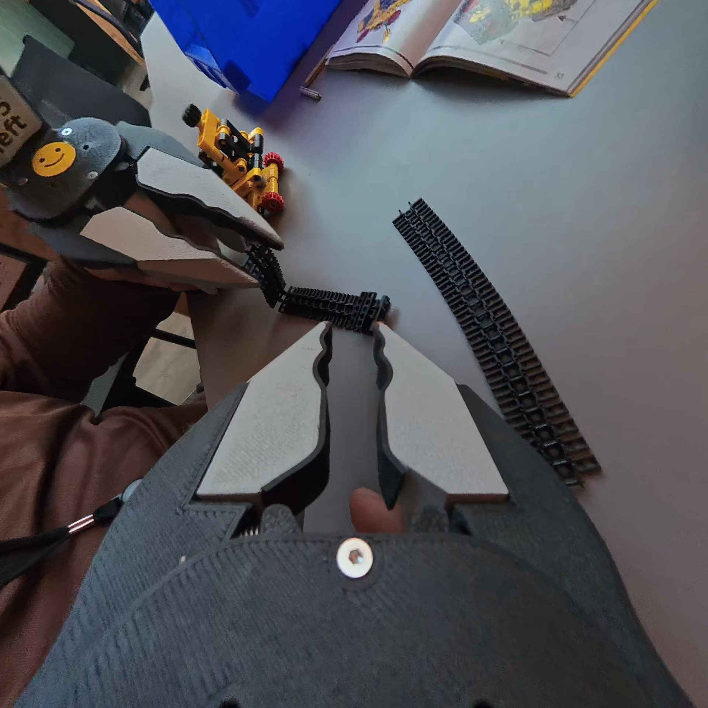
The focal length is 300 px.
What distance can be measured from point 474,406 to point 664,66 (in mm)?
168

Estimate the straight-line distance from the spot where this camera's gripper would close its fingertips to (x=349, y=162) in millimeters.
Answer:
145

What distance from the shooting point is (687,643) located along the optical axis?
8.1cm

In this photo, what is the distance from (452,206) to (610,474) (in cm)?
13.9

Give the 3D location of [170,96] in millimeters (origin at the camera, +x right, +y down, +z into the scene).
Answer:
(-364, -512, 590)

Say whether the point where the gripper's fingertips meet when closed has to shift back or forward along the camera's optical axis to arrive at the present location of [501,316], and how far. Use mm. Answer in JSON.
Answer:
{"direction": "back", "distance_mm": 22}

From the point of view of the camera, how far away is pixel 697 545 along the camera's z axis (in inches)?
3.34

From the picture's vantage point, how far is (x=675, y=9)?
127 mm

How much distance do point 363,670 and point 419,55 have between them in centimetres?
30.1

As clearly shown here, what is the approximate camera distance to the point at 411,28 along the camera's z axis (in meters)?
0.20

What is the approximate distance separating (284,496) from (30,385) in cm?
42.6

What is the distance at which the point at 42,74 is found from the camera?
1282 mm

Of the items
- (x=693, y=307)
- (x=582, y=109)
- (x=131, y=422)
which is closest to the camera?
(x=693, y=307)

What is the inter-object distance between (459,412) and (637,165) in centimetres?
12.9

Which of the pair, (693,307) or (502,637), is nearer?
(502,637)

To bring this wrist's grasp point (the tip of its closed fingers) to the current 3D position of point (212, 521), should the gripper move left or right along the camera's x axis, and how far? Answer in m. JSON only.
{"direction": "left", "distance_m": 0.027}

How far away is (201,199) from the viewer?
0.17 metres

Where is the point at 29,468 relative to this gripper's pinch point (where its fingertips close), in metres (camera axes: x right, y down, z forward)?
(-0.275, 0.111, 0.099)

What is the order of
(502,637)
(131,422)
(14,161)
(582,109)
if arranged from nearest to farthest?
(502,637) < (582,109) < (14,161) < (131,422)

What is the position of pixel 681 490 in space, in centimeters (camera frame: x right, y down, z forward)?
(9.9, 4.1, 8.9)

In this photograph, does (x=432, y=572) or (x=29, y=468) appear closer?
(x=432, y=572)

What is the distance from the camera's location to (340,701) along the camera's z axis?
3.6 centimetres

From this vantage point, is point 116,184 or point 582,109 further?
point 116,184

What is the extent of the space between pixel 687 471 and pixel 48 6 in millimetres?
7104

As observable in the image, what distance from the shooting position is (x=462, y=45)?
168mm

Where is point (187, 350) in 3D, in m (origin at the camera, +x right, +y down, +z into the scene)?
(-0.959, -0.020, 1.708)

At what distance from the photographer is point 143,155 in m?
0.18
